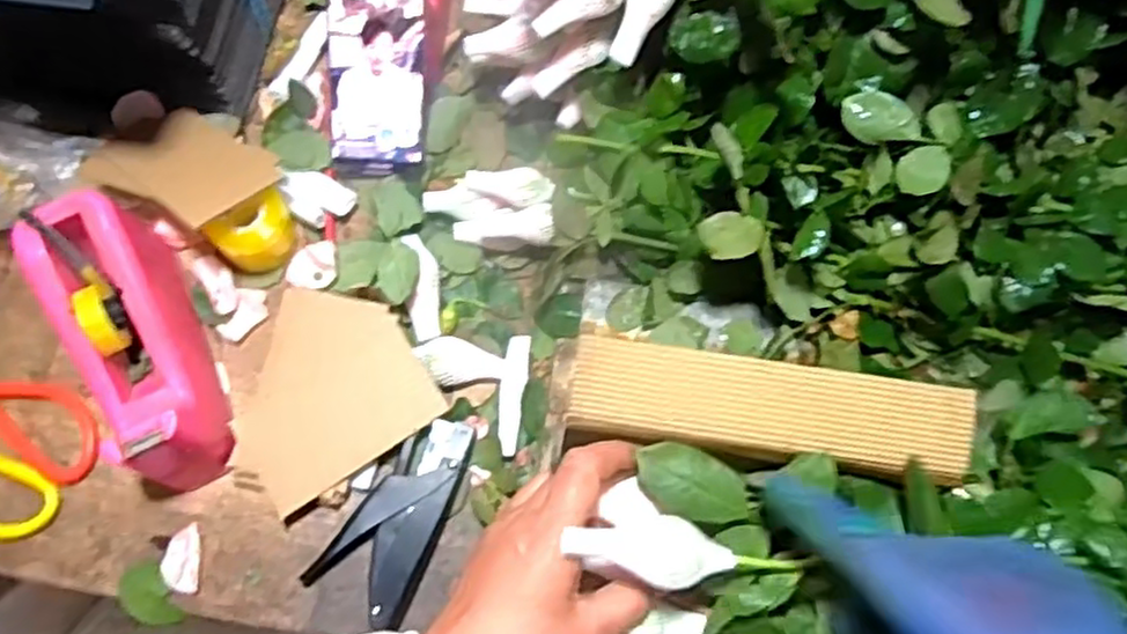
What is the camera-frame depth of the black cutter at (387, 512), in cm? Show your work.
Opposite edges: (475, 431), (367, 595)
Real size parallel to the image plane ≈ 13.9 cm
Size in the image = sqrt((475 - 367)^2 + (595 - 431)^2) = 196 px
Focal length ≈ 800 px
Depth = focal length * real size / size in the image = 800 * 13.9 / 196 = 56.7 cm
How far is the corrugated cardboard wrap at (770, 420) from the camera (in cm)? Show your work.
Opposite edges: (569, 381), (975, 438)
Real size parallel to the image plane ≈ 21.6 cm
Size in the image = sqrt((975 - 569)^2 + (438 - 381)^2) = 410 px
Depth = focal length * real size / size in the image = 800 * 21.6 / 410 = 42.1 cm
